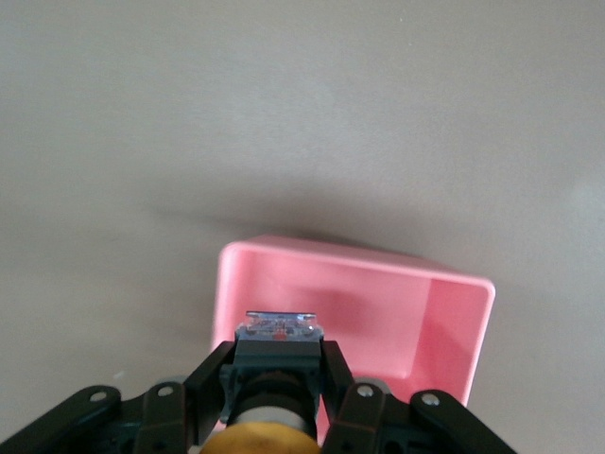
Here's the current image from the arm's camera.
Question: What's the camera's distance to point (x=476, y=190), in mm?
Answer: About 253 millimeters

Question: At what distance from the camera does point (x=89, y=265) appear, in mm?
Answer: About 266 millimeters

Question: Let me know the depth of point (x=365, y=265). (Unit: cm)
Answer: About 19.5 centimeters

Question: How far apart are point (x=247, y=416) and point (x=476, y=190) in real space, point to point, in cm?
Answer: About 21.7 centimeters

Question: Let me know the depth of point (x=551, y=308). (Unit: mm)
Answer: About 266 millimeters

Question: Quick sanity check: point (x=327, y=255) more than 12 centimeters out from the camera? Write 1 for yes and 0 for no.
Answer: 1

